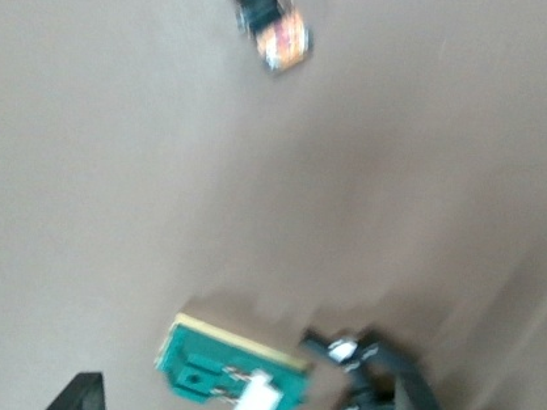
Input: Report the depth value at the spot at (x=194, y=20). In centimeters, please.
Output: Roughly 35.8 centimeters
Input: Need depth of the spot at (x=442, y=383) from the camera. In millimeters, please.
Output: Roughly 452 millimeters
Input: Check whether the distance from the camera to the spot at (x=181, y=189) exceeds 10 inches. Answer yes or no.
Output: Yes
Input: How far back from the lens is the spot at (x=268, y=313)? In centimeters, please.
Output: Roughly 42.8 centimeters
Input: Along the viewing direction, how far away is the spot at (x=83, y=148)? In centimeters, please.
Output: Roughly 38.4 centimeters
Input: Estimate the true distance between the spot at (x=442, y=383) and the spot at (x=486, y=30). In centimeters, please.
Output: Roughly 30.1 centimeters
